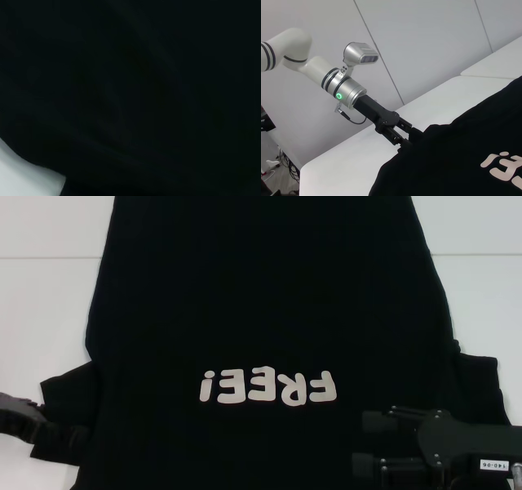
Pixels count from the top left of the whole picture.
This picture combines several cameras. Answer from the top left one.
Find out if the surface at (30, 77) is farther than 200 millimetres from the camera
yes
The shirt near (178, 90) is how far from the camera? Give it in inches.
11.4 inches
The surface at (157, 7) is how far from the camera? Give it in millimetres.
331 millimetres
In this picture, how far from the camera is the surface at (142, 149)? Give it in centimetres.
25.7 centimetres
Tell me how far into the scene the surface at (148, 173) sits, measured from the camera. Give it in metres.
0.247 metres
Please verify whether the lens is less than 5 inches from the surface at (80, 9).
no
